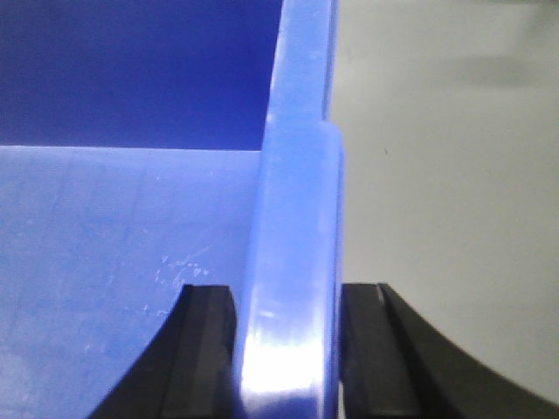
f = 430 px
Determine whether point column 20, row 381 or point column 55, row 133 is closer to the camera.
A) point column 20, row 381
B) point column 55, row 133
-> A)
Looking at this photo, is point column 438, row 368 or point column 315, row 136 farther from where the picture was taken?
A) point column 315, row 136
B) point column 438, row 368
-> A)
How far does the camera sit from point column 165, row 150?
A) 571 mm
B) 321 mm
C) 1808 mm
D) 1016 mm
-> B)
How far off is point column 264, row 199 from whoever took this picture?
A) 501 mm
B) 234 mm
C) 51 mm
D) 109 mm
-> D)
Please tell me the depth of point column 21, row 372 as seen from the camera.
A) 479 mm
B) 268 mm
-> B)
